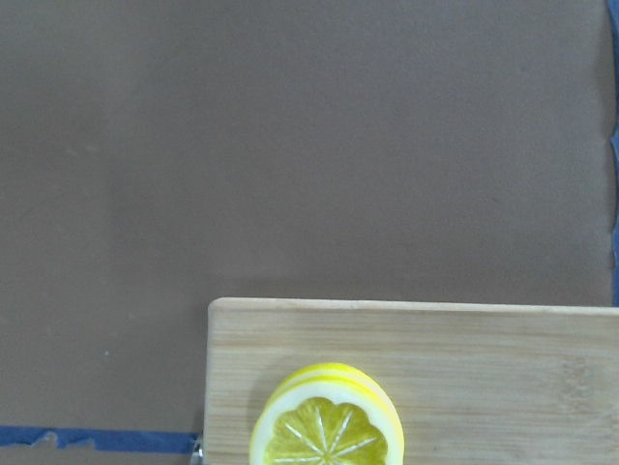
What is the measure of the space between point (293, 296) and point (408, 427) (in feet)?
0.25

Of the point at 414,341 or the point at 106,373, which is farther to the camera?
the point at 106,373

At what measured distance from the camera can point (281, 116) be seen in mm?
217

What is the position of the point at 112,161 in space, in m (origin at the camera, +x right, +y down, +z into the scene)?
(-0.098, -0.035, 0.222)

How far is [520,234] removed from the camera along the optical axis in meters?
0.21

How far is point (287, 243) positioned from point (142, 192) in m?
0.08

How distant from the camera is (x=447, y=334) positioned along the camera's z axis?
18.9 cm

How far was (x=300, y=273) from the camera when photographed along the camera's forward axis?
0.696 ft

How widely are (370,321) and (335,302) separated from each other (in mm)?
18

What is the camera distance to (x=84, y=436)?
0.21 m

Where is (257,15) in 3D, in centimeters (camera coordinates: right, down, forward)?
(-2.6, -10.6, 22.0)

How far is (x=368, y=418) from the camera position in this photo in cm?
17.0

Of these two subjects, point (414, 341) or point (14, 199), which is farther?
point (14, 199)

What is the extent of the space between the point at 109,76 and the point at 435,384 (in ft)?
0.69

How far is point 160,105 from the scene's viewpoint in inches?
8.72

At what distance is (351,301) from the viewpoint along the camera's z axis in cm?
20.2

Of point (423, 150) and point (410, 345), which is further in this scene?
point (423, 150)

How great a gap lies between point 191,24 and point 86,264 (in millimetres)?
130

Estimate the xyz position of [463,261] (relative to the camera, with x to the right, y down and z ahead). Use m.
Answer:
(0.071, 0.014, 0.207)

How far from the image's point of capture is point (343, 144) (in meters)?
0.21

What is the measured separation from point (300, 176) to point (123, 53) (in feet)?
0.36
